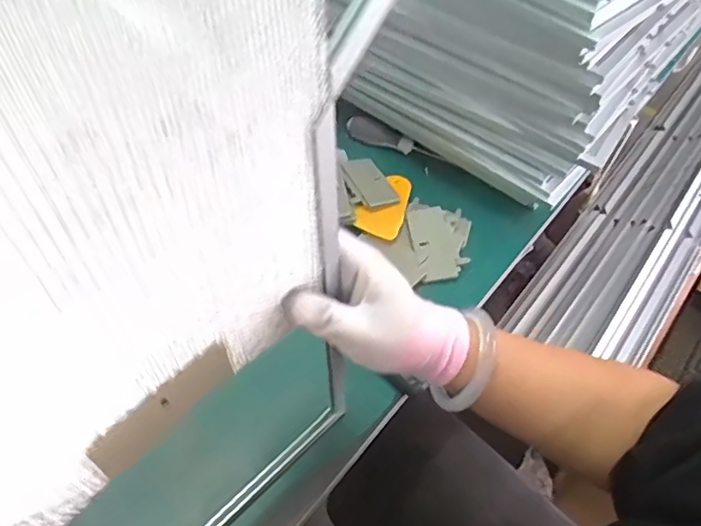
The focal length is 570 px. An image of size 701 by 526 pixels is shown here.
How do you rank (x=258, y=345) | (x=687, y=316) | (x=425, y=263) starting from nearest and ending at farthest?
(x=258, y=345), (x=425, y=263), (x=687, y=316)

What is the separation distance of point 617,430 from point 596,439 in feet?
0.053

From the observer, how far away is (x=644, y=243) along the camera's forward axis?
0.894 m

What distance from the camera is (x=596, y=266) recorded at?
973mm

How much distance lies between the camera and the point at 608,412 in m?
0.404

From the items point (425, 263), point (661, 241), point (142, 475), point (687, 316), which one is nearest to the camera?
point (142, 475)

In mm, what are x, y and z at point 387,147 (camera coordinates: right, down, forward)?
(46, -145, 714)

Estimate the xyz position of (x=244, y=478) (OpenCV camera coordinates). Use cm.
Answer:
(-9.2, 18.7, 49.6)

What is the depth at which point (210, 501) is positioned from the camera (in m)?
0.491

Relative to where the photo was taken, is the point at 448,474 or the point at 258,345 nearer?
the point at 258,345

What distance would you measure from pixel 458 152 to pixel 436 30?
0.140m

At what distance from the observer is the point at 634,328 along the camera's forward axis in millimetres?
1010

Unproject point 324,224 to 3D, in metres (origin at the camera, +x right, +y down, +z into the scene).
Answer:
(-0.014, -0.021, 0.315)

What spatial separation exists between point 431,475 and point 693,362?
30.00 inches

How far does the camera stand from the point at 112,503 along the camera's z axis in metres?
0.474

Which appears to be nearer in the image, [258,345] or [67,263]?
[258,345]

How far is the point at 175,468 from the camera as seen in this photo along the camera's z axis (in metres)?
0.492

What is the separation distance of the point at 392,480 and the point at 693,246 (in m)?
0.583

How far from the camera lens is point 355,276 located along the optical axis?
352 mm

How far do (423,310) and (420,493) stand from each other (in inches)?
14.22

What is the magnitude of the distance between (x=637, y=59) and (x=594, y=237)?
17.08 inches

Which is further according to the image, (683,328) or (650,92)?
(683,328)

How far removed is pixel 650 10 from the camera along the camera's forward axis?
501 mm
